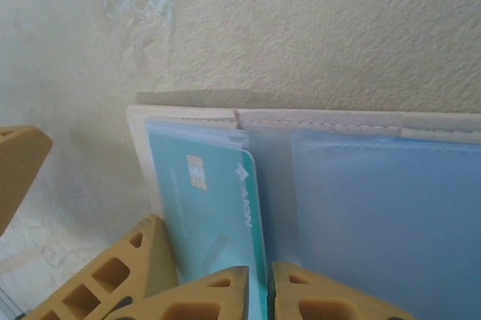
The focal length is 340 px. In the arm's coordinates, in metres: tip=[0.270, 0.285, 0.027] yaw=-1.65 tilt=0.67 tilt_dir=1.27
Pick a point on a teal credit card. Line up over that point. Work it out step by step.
Teal credit card: pixel (205, 179)
Spot straight below the gripper: (292, 253)
Error right in the picture ≈ -0.029 m
Error up in the picture ≈ 0.020 m
Picture right, in the arm's axes = (cos(yaw), sin(yaw)) = (cos(-1.65), sin(-1.65)) = (-0.079, -0.997)
Picture up, in the arm's axes = (-sin(yaw), cos(yaw)) = (0.997, -0.079)
Move = error right · picture right + error up · picture up = -0.029 · (-0.079, -0.997) + 0.020 · (0.997, -0.079) = (0.022, 0.027) m
New position = tip + move = (0.270, 0.285) + (0.022, 0.027) = (0.292, 0.312) m
Distance to move = √(0.022² + 0.027²) = 0.035 m
Already lined up (within 0.02 m)? 0.035 ≥ 0.02, so no
